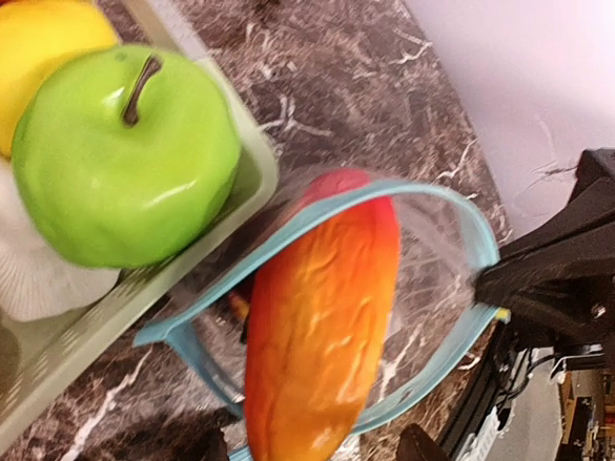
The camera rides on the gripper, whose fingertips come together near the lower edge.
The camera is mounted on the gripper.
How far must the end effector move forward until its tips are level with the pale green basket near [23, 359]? ~4 centimeters
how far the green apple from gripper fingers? ~10 centimeters
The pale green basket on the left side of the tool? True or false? true
